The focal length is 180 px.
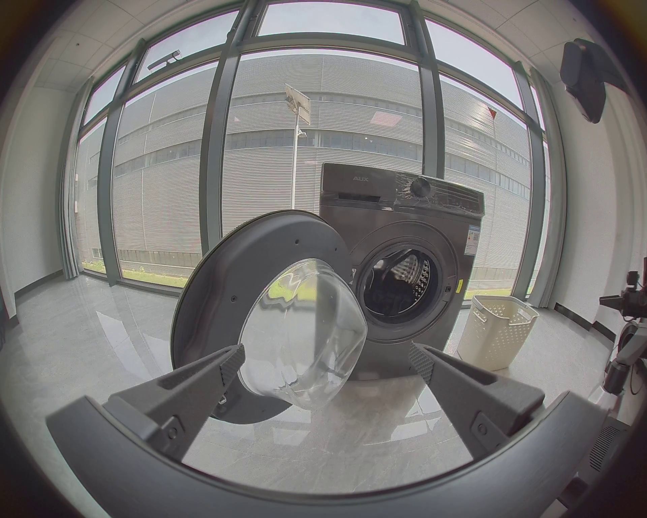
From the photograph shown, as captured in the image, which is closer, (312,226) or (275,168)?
(312,226)

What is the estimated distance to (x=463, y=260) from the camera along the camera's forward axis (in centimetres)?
52.5

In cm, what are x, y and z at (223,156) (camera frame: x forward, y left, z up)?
(101.6, 68.1, 70.8)

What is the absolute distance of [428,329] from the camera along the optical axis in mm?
599

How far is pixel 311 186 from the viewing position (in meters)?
1.081

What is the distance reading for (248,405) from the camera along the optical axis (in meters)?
0.235

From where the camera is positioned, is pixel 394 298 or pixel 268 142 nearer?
pixel 394 298

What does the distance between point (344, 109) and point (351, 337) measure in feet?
4.272

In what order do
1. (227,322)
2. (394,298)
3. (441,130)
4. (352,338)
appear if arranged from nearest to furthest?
(227,322) → (352,338) → (394,298) → (441,130)

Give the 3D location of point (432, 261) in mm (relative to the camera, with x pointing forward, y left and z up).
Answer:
(530, -374, -10)

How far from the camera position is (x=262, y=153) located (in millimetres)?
1020

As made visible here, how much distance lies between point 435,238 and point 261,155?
111.4 cm

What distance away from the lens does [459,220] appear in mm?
483

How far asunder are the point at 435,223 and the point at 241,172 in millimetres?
1164

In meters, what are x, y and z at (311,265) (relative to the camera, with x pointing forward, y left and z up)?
(0.316, 0.019, -0.012)

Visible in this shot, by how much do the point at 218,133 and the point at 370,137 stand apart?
1.013 metres

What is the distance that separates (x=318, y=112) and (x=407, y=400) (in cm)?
164.4

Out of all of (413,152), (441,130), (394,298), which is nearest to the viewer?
(394,298)

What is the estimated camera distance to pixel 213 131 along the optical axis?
84.6 cm

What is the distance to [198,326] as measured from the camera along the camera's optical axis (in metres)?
0.172

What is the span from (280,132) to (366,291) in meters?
1.103

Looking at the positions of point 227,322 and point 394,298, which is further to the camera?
point 394,298

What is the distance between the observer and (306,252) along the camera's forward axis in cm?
29.9
